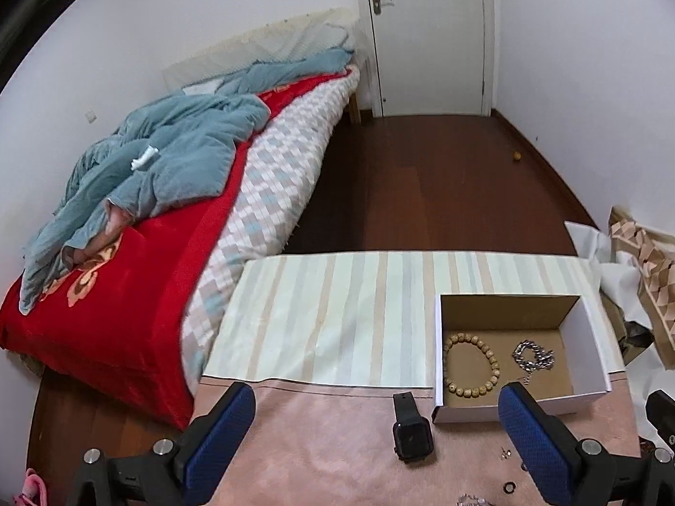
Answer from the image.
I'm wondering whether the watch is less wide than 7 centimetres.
Yes
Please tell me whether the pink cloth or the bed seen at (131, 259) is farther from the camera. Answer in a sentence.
The bed is deeper.
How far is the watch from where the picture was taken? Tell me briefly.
24.1 centimetres.
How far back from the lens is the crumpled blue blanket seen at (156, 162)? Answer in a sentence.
It's 51.3 centimetres away.
